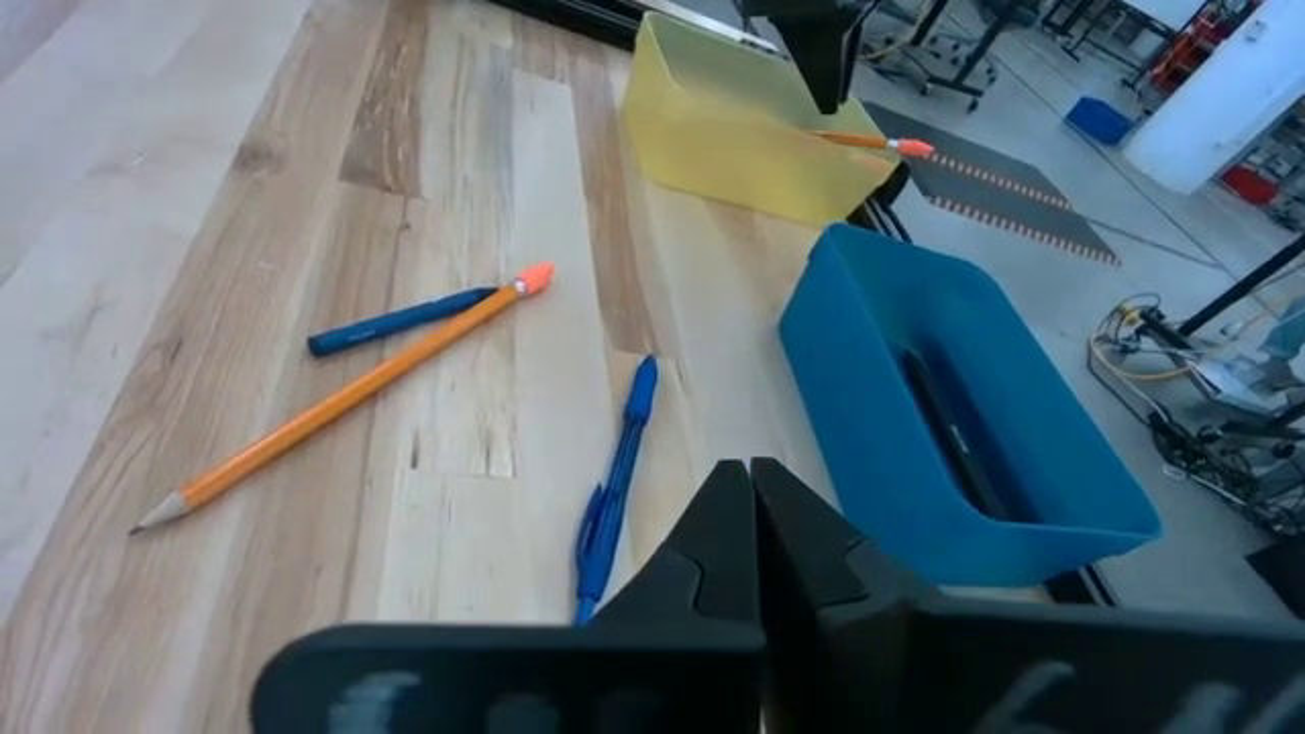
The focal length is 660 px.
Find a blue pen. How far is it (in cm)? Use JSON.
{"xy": [604, 512], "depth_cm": 25.0}
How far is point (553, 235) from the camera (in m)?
0.36
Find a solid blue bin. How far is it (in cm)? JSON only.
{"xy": [894, 304], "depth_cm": 40.6}
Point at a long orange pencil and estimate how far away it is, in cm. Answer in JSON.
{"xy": [206, 488], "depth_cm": 20.0}
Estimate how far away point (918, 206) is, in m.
2.98
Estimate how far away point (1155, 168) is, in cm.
514.6
